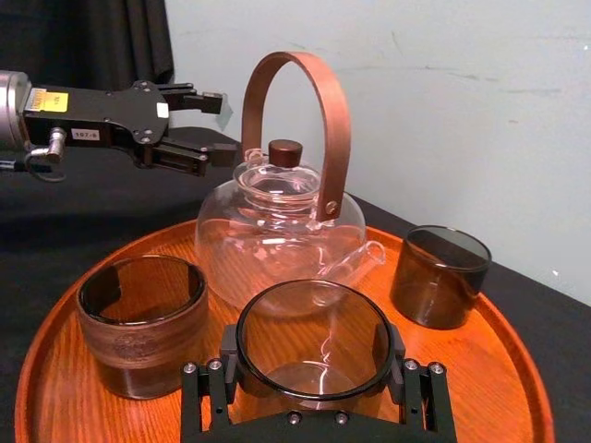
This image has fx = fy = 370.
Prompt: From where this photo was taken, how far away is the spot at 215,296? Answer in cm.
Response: 30.2 cm

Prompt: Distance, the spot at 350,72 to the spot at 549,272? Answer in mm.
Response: 342 mm

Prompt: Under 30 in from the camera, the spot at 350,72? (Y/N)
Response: Y

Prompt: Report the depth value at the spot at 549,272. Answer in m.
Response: 0.364 m

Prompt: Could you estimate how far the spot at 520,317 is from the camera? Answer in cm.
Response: 31.1 cm

